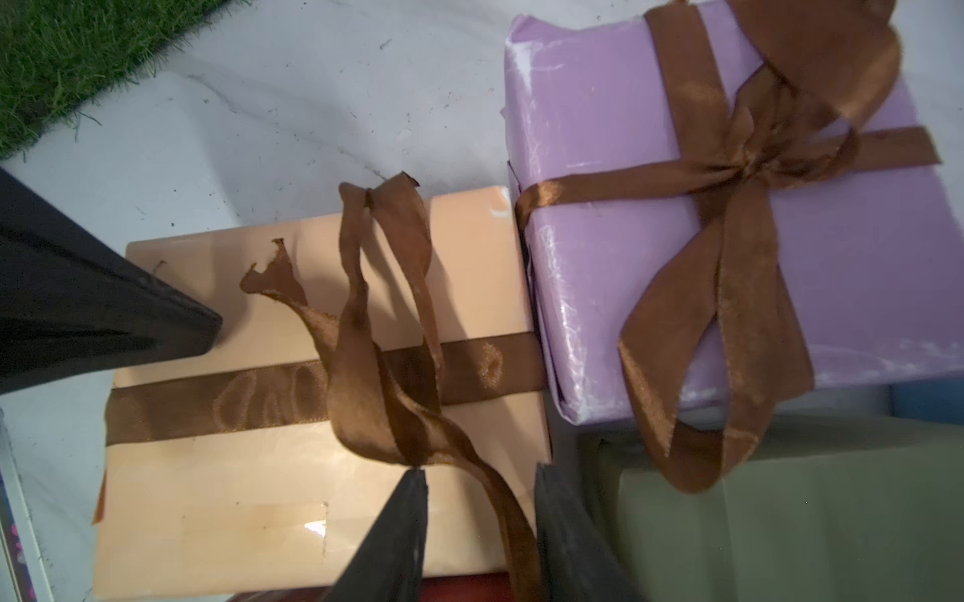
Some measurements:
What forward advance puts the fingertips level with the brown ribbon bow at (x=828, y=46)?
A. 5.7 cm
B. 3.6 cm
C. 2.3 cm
A.
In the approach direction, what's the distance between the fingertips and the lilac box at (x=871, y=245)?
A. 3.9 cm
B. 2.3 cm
A.
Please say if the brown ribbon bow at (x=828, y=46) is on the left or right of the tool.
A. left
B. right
B.
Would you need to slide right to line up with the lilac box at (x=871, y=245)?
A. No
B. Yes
B.
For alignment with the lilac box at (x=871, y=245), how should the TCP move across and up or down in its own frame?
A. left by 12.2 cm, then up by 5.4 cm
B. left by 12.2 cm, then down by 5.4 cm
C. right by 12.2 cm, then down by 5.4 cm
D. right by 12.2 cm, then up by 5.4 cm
D.
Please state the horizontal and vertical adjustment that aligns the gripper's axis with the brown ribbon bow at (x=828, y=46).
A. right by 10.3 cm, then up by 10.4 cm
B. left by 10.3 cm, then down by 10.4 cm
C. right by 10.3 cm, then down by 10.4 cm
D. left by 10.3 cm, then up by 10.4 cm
A.
